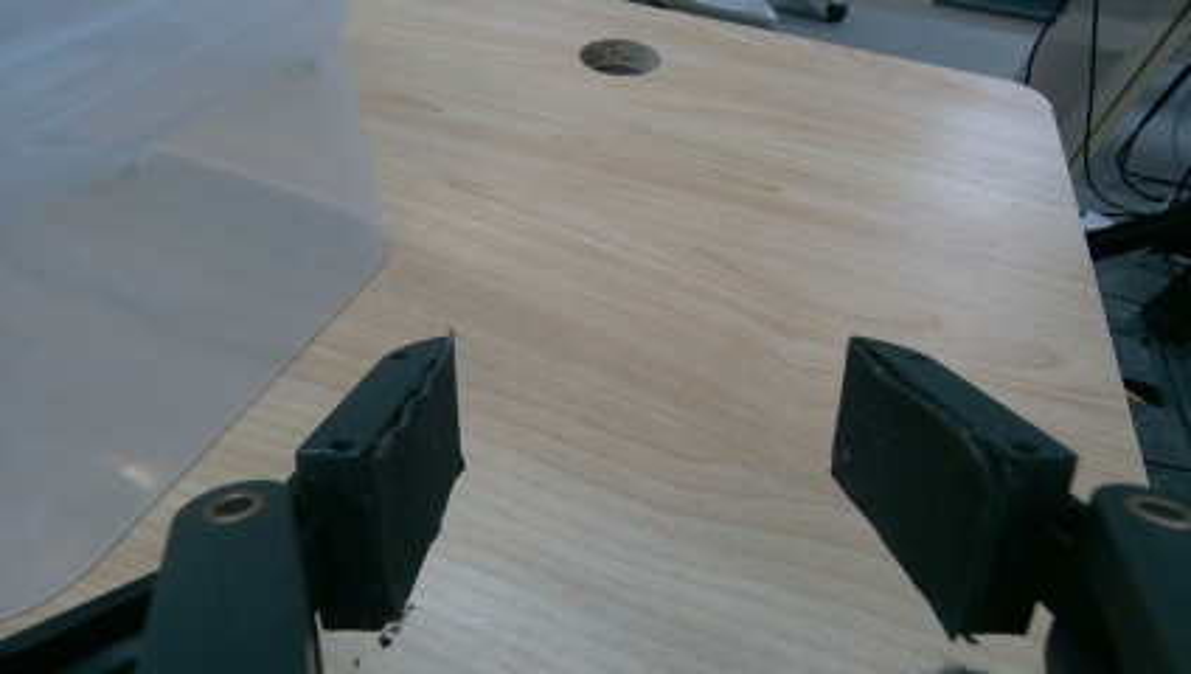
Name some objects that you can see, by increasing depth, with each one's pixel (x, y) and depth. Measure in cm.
- translucent plastic container: [189, 192], 14.9 cm
- black cable: [1130, 178], 126.1 cm

